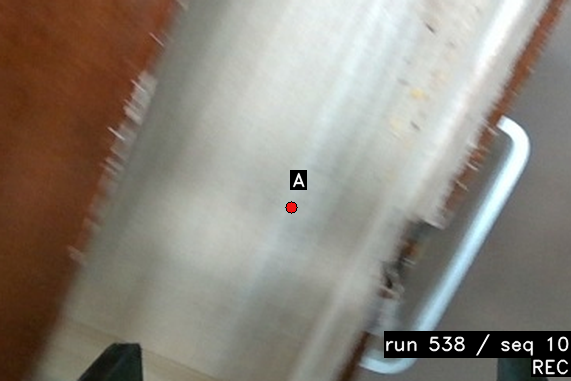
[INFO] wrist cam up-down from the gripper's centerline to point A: up: 0.1 in
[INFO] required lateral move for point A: left
